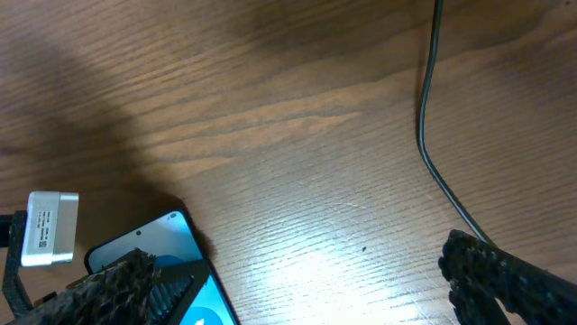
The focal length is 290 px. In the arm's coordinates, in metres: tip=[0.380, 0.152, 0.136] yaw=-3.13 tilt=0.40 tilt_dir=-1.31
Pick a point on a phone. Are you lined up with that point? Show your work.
Phone: pixel (163, 237)
Spot straight below the gripper: (304, 196)
Offset right in the picture ≈ -0.107 m
Offset up in the picture ≈ -0.030 m
Picture right, in the arm's axes = (cos(yaw), sin(yaw)) = (cos(-3.13), sin(-3.13)) = (-1.000, -0.012)
Picture up, in the arm's axes = (-sin(yaw), cos(yaw)) = (0.012, -1.000)
Move = offset right × picture right + offset up × picture up = -0.107 × (-1.000, -0.012) + (-0.030) × (0.012, -1.000) = (0.107, 0.031) m
Goal = tip + move = (0.380, 0.152) + (0.107, 0.031) = (0.487, 0.183) m
Distance to move = √(0.107² + 0.031²) = 0.111 m
Lined up (within 0.02 m)? 0.111 ≥ 0.02, so no
